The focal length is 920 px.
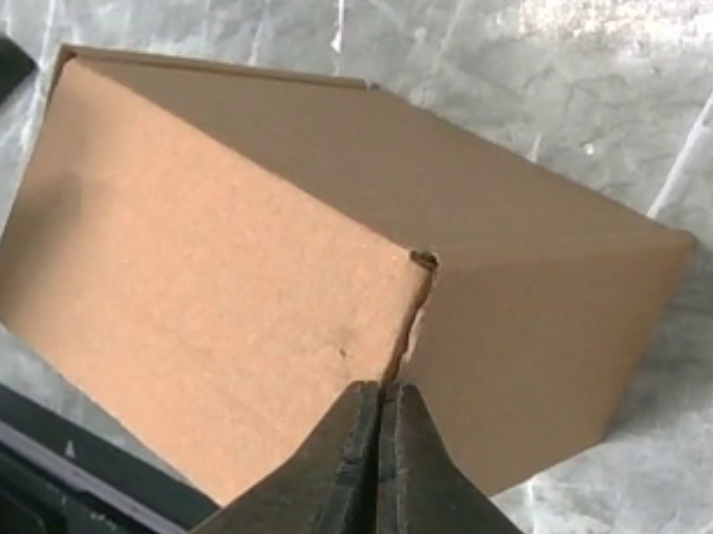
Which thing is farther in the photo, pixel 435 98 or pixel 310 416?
pixel 435 98

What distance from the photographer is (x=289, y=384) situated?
15.8cm

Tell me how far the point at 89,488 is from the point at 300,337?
298mm

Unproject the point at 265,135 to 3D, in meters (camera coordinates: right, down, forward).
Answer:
(-0.018, -0.026, 0.184)

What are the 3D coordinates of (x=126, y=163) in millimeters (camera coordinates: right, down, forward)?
(-46, -21, 187)

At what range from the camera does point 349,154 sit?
190 mm

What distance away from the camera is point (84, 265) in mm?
195

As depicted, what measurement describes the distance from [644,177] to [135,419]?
131 millimetres

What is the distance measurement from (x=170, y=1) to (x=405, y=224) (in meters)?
0.23

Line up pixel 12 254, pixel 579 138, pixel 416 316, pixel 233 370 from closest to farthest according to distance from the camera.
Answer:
pixel 416 316
pixel 233 370
pixel 12 254
pixel 579 138

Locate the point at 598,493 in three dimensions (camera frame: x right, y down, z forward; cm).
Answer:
(6.4, 6.0, 23.5)

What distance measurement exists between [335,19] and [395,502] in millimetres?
220

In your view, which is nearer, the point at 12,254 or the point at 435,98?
the point at 12,254

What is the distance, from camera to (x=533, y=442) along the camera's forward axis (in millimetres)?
198

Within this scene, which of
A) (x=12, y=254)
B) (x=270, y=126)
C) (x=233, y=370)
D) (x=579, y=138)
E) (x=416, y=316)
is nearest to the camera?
(x=416, y=316)

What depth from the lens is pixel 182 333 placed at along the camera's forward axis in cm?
17.5

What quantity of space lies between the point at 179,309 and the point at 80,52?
6.9cm

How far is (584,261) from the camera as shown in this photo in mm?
176

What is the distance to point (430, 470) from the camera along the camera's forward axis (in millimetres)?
103

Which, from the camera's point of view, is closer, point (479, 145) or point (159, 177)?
point (159, 177)

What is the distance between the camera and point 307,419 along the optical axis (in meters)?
0.15

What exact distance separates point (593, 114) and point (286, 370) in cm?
11.6

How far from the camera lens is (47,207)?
0.669 ft
